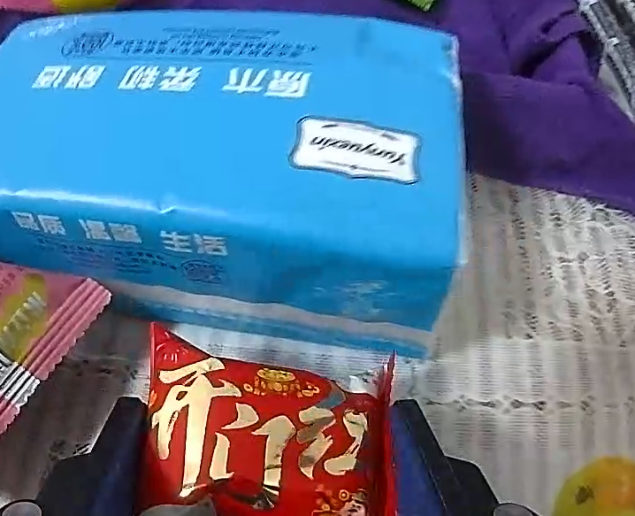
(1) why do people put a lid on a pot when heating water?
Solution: It traps heat and steam so the water boils faster.
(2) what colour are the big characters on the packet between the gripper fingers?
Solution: They're gold.
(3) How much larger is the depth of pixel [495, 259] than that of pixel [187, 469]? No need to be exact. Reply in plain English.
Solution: Around 0.08 m, I think.
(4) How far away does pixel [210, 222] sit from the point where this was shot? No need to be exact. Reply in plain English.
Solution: I'd say 0.11 m.
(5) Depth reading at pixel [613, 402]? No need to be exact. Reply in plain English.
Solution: Maybe 0.14 m.
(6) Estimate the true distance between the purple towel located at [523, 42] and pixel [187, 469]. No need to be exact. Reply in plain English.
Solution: roughly 0.21 m
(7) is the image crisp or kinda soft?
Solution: It's a bit soft, though the larger lettering is still readable.
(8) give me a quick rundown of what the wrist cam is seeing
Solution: A shiny packet with Chinese lettering sits at the gripper jaws, in front of a large plastic-wrapped pack labelled Yunyuexin. Another wrapper is at the left edge, and some fabric is bunched up behind the pack. It's all on a pale, lacy-patterned cover.
